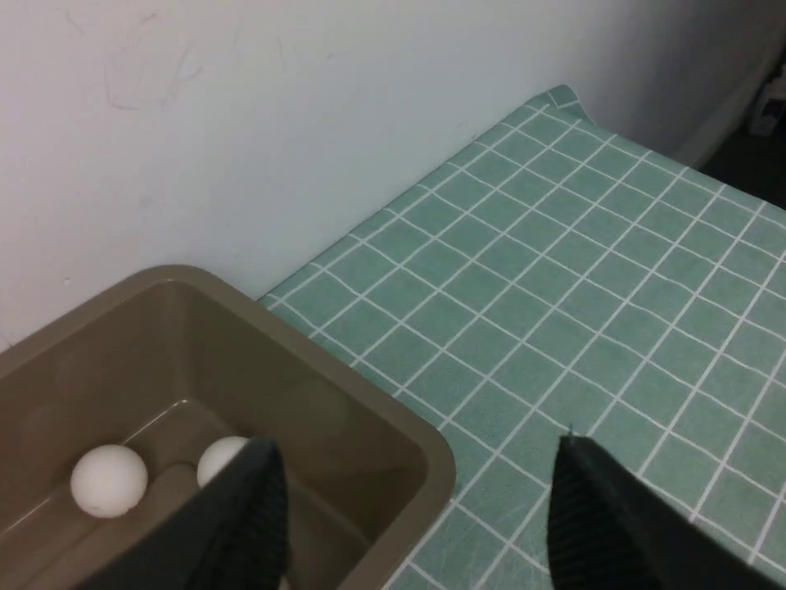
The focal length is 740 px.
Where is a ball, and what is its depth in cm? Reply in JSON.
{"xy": [108, 478], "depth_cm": 40.8}
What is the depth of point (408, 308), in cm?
58.3
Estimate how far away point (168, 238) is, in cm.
45.1
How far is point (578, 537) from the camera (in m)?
0.10
